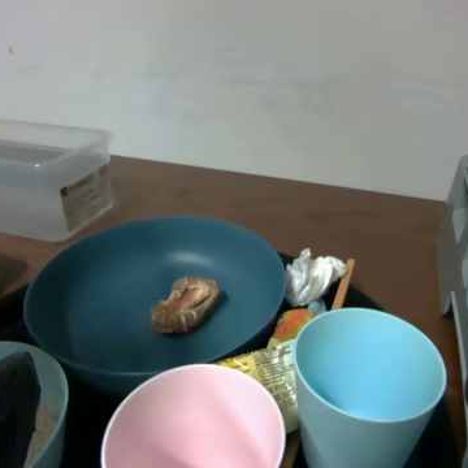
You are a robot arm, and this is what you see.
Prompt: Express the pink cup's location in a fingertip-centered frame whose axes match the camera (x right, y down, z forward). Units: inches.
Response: (-1.1, 2.4, 4.7)

